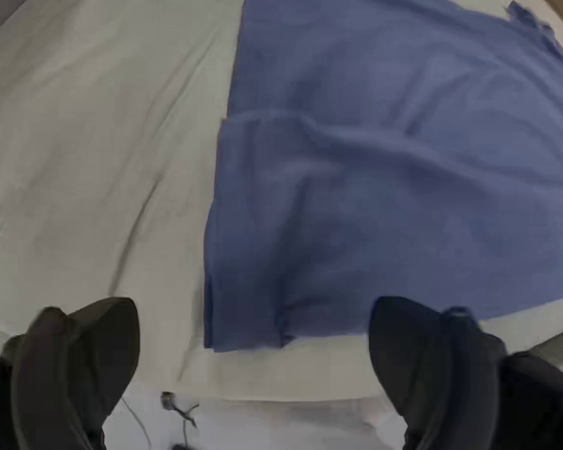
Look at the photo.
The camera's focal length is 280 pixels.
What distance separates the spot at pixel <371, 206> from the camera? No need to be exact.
It's about 0.15 m away.
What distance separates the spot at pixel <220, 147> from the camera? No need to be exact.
It's about 0.16 m away.
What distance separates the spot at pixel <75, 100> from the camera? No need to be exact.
It's about 0.16 m away.
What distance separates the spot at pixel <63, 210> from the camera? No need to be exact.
It's about 0.14 m away.
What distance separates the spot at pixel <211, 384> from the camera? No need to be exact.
It's about 0.13 m away.
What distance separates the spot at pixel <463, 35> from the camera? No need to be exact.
It's about 0.22 m away.
